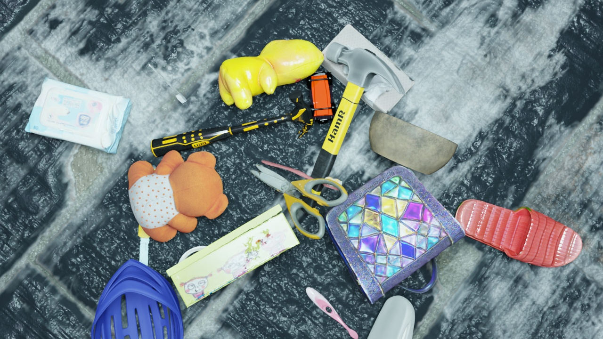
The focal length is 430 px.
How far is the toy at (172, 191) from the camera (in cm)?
81.3
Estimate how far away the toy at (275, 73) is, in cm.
81.2
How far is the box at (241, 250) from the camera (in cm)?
77.8
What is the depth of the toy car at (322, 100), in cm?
85.6
